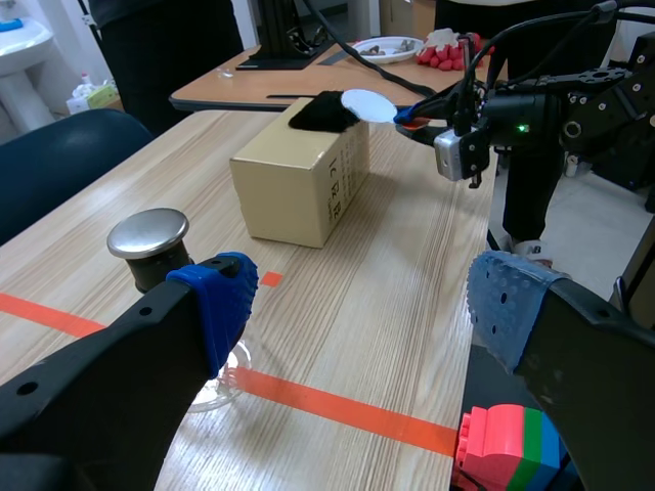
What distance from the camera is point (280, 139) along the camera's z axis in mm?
446

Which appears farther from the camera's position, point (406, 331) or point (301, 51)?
point (301, 51)

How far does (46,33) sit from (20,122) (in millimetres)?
472

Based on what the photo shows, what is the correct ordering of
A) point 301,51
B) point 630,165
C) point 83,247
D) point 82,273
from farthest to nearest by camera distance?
point 630,165 → point 301,51 → point 83,247 → point 82,273

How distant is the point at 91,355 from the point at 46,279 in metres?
0.490

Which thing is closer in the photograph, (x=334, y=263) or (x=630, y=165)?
(x=334, y=263)

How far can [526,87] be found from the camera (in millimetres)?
378

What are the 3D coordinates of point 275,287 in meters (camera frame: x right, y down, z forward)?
(-0.057, 0.035, 0.418)

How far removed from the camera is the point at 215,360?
0.361ft

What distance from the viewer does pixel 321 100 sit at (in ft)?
1.597

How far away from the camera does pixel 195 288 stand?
0.330ft

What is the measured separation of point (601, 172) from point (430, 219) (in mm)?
1778

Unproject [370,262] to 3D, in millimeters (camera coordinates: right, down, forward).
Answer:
(43, 9, 432)

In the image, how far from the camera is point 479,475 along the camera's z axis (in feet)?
0.844

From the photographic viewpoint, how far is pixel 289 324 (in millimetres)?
379

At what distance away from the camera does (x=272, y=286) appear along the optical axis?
0.420 meters

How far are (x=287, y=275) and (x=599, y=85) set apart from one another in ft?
1.115

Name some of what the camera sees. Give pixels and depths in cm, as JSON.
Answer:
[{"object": "orange handle", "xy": [413, 124], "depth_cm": 46.5}]
